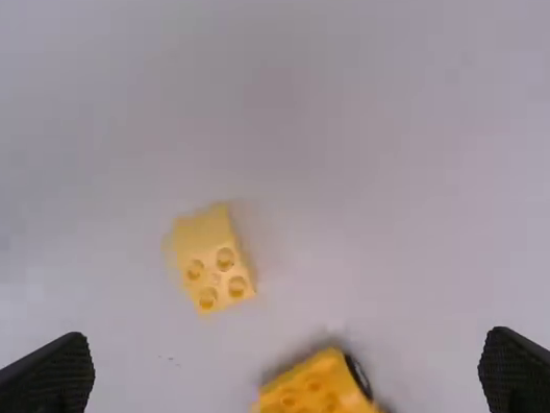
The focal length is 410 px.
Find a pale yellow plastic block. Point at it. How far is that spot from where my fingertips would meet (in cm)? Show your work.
Where the fingertips would meet: pixel (288, 353), depth ≈ 9.5 cm
Pale yellow plastic block: pixel (208, 258), depth ≈ 20.2 cm
Forward = object depth - fingertip depth = 20.2 - 9.5 = 10.7 cm
Right of the fingertips ≈ -3.9 cm
Down from the fingertips ≈ -0.8 cm
Distance = sqrt(forward^2 + right^2 + down^2) = sqrt(10.7^2 + (-3.9)^2 + (-0.8)^2) = 11.4 cm
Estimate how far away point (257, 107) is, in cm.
20.8
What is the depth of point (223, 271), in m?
0.20
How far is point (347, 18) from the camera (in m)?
0.20
